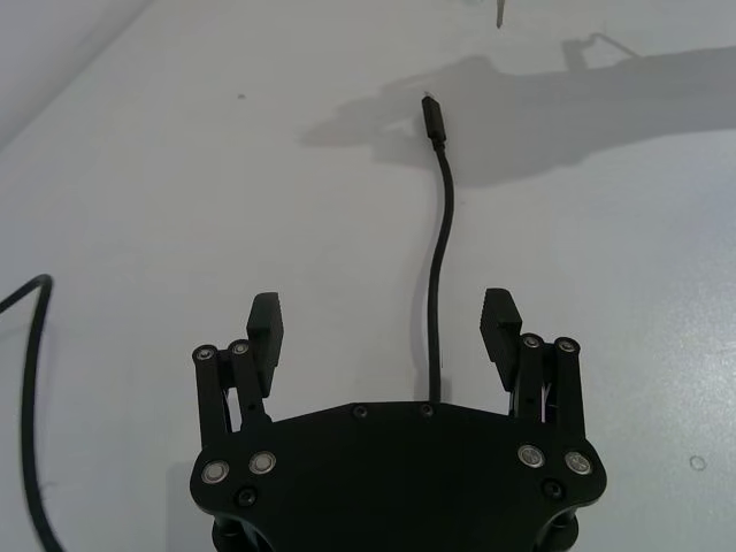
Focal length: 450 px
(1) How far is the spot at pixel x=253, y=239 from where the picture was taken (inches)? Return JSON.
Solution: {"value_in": 11.0}
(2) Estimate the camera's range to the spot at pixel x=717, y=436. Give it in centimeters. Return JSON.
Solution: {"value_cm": 19.3}
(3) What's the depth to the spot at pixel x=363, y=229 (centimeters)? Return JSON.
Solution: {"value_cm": 27.5}
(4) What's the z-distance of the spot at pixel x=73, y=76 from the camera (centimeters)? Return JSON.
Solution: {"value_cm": 43.8}
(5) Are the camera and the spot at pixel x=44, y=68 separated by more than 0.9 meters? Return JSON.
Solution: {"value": false}
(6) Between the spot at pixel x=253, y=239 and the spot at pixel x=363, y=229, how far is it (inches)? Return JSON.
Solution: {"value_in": 2.7}
